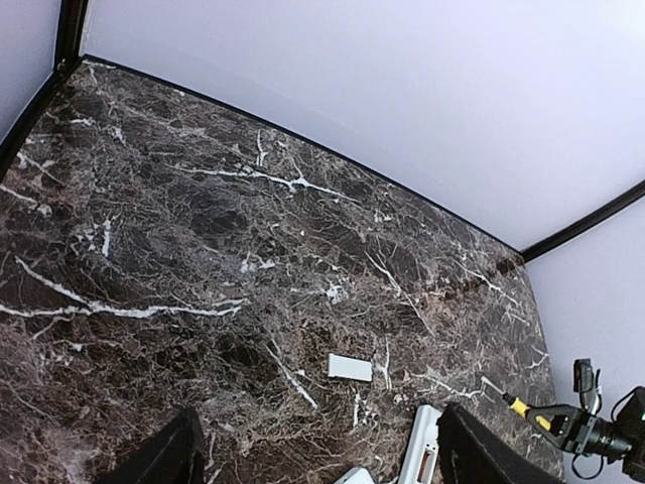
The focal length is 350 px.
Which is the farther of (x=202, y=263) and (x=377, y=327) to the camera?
(x=377, y=327)

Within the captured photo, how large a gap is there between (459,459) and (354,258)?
394 millimetres

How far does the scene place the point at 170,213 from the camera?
34.3 centimetres

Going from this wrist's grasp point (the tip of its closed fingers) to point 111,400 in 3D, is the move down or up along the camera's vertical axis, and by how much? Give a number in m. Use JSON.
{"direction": "down", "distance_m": 0.076}

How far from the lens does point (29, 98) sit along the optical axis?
30.5 centimetres

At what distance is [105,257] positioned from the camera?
282 millimetres

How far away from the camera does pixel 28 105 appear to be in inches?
11.75

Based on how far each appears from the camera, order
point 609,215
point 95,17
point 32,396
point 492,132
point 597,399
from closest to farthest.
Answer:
point 32,396, point 95,17, point 597,399, point 492,132, point 609,215

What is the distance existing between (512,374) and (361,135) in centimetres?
54.6

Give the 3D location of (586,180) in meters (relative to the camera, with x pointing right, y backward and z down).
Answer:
(0.662, -0.651, -0.151)

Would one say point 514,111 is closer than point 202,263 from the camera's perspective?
No

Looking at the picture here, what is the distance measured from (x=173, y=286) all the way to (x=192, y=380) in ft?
0.297

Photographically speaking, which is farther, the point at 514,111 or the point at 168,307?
the point at 514,111

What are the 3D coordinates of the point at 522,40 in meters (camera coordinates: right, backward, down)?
(0.308, -0.385, -0.298)

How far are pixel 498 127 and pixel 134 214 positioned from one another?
0.582m

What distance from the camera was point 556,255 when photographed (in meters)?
0.857

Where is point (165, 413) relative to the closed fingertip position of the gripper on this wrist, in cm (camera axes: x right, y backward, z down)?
(-12.9, -16.0, 9.2)

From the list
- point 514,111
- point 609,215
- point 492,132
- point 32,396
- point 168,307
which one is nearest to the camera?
point 32,396

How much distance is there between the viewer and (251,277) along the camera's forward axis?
366 mm

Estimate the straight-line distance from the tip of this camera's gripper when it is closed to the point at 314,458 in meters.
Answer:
0.269

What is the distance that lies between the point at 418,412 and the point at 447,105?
0.459m

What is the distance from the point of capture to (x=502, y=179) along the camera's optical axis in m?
0.652

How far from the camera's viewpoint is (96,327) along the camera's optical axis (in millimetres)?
252

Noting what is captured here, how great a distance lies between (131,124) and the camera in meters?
0.360

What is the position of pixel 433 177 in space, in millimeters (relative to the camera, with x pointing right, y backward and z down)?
(236, -645, -128)

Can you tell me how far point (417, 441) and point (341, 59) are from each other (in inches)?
20.07

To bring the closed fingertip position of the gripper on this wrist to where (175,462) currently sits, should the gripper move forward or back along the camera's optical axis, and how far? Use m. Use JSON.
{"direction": "back", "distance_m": 0.021}
